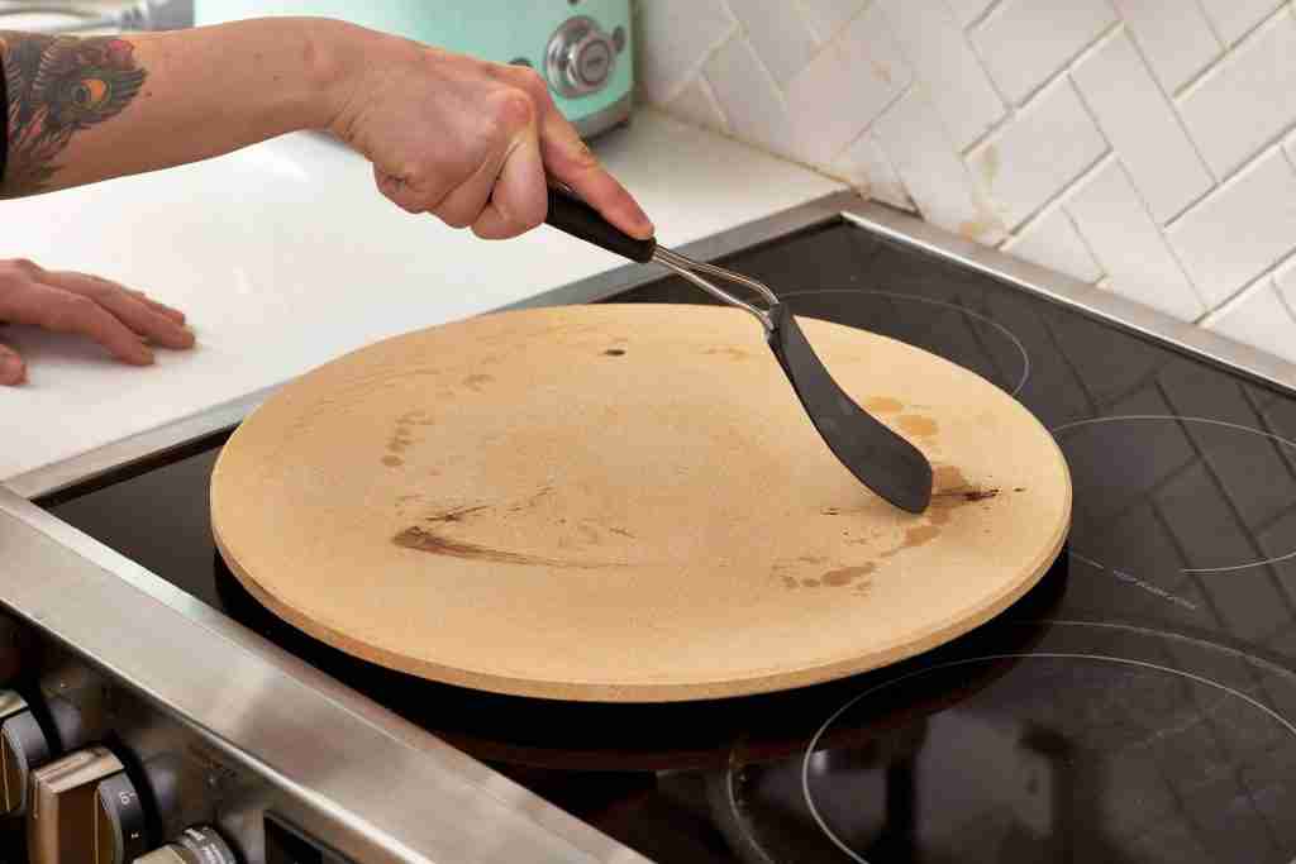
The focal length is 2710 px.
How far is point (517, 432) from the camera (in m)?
1.253
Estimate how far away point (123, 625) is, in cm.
112.0
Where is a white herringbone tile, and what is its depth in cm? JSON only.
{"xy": [1142, 127], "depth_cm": 140.2}
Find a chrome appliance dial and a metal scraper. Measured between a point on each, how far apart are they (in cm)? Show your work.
Chrome appliance dial: pixel (581, 57), depth ≈ 158.7 cm
Metal scraper: pixel (792, 354), depth ≈ 120.3 cm
Difference in the image plane ≈ 21.2 cm
Depth difference = 158.7 - 120.3 = 38.4 cm
Straight-line distance = √(difference in the image plane² + depth difference²) = √(21.2² + 38.4²) = 43.9 cm
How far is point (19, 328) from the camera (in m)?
1.395
